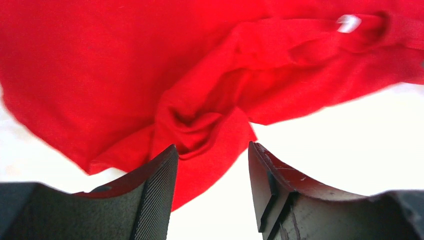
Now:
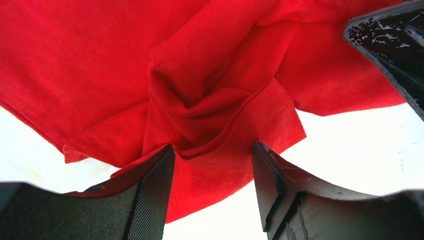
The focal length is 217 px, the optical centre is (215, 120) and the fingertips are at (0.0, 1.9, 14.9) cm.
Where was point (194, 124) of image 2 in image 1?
[190, 134]
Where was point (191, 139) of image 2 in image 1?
[188, 147]
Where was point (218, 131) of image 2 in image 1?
[205, 140]
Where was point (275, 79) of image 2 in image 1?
[236, 105]
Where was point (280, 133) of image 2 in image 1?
[242, 139]
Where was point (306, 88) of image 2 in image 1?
[255, 109]
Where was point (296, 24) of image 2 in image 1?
[247, 71]
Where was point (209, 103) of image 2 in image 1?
[198, 121]
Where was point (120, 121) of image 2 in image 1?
[133, 139]
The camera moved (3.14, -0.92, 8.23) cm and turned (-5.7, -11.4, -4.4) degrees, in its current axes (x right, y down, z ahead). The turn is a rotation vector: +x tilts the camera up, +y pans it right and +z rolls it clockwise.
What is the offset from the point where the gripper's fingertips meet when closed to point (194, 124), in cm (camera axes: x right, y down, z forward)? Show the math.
In image 1: (190, 134)
Lens distortion: small
With the camera's turn undone = (190, 134) rotated by (5.7, 11.4, 4.4) degrees = (233, 112)
Disparity in x = 233 - 194 = 39 px
Pixels from centre = 233 - 215 = 18 px
Depth = (focal length * move right - pixels from centre * move ahead) / disparity = (217 * 3.14 - 18 * 8.23) / 39 = (681.38 - 148.14) / 39 = 533.24 / 39 = 13.7 cm
Right of the camera = (x - centre x) * depth / focal length = (194 - 215) * 13.7 / 217 = -1.3 cm
Down from the camera = (y - centre y) * depth / focal length = (124 - 120) * 13.7 / 217 = 0.3 cm
From the fingertips = (right, down, depth) - fingertips = (-1.3, 0.3, 13.7) - (0.0, 1.9, 14.9) = (-1.3, -1.6, -1.2) cm
Between the fingers? no
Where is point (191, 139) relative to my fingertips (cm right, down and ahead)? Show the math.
In image 1: (188, 147)
Lens distortion: small
With the camera's turn undone = (188, 147) rotated by (5.7, 11.4, 4.4) degrees = (230, 125)
Disparity in x = 230 - 191 = 39 px
Pixels from centre = 230 - 215 = 15 px
Depth = (focal length * move right - pixels from centre * move ahead) / disparity = (217 * 3.14 - 15 * 8.23) / 39 = (681.38 - 123.45) / 39 = 557.93 / 39 = 14.3 cm
Right of the camera = (x - centre x) * depth / focal length = (191 - 215) * 14.3 / 217 = -1.6 cm
Down from the camera = (y - centre y) * depth / focal length = (139 - 120) * 14.3 / 217 = 1.3 cm
From the fingertips = (right, down, depth) - fingertips = (-1.6, 1.3, 14.3) - (0.0, 1.9, 14.9) = (-1.6, -0.6, -0.6) cm
Between the fingers? yes
